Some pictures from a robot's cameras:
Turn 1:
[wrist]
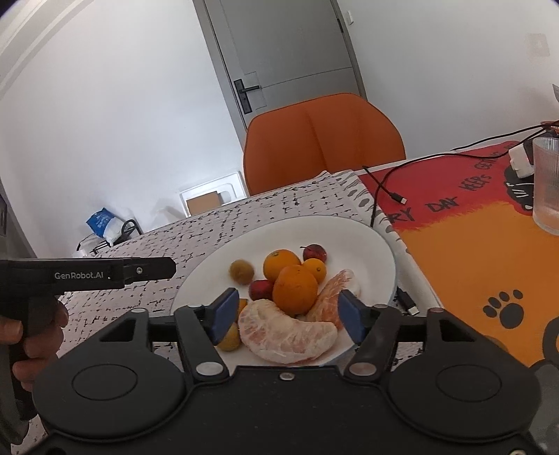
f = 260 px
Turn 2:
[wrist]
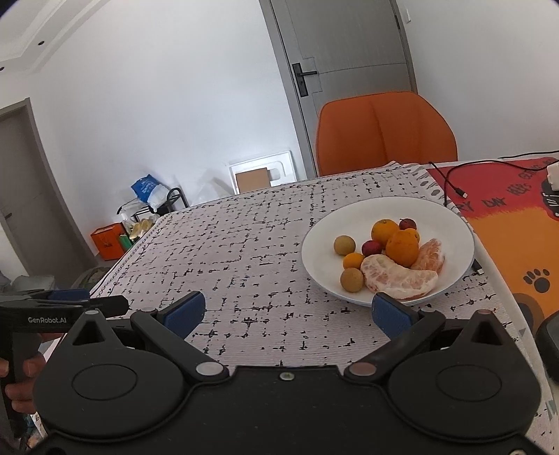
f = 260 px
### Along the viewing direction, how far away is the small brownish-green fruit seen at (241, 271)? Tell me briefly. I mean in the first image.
The depth is 0.9 ft.

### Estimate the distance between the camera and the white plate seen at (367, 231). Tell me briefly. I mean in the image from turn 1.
Approximately 0.8 ft.

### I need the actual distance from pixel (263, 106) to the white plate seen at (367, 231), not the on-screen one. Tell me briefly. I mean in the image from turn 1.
Approximately 5.0 ft.

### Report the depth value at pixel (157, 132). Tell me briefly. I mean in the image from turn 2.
5.8 ft from the camera.

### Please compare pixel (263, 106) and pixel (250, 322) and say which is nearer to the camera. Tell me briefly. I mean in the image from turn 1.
Pretty sure it's pixel (250, 322).

